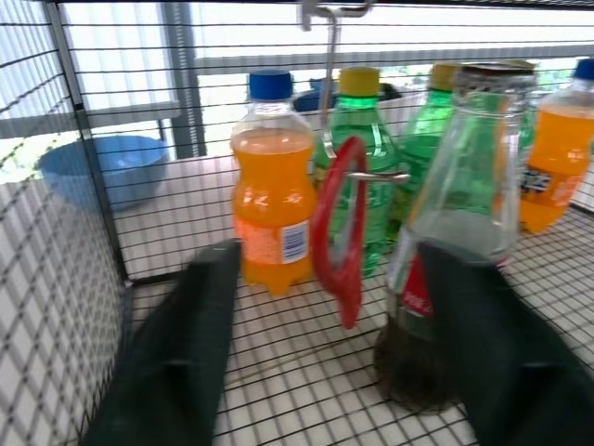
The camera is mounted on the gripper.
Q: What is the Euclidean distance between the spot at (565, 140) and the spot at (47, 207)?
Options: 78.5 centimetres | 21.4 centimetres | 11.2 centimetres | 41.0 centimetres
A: 41.0 centimetres
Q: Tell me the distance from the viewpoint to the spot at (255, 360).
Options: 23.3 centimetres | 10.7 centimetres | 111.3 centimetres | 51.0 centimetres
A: 23.3 centimetres
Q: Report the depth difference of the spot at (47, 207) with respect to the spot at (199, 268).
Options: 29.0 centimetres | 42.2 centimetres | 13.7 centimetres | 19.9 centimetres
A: 13.7 centimetres
